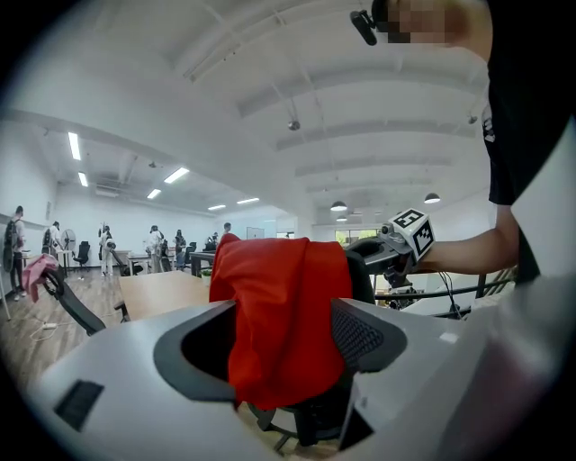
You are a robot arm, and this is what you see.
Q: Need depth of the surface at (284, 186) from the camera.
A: about 4.32 m
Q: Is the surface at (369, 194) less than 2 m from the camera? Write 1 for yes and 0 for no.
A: 0
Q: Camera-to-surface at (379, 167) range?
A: about 3.73 m
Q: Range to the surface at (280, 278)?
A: about 0.13 m
